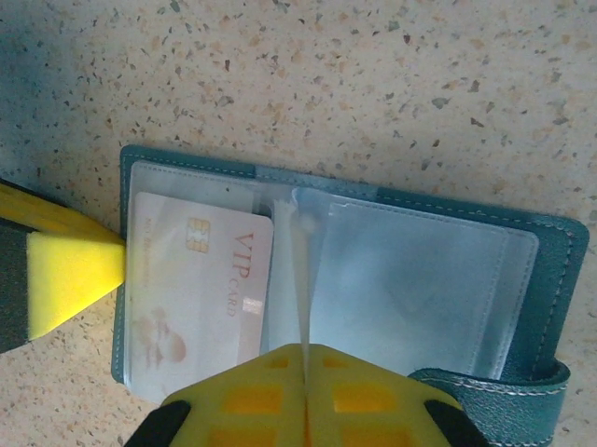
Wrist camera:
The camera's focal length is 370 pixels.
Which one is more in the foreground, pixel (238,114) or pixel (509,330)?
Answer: pixel (509,330)
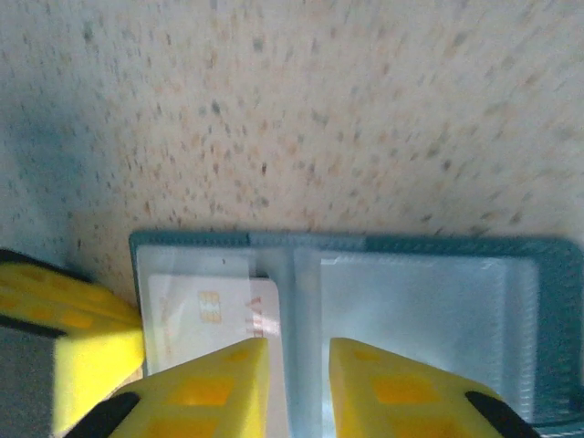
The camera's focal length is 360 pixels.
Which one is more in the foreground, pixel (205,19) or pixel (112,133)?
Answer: pixel (205,19)
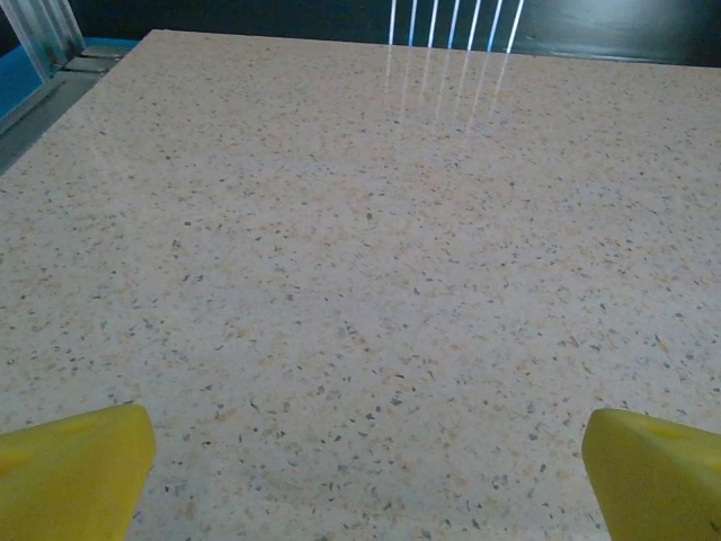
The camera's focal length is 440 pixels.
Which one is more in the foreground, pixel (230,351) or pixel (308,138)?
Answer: pixel (230,351)
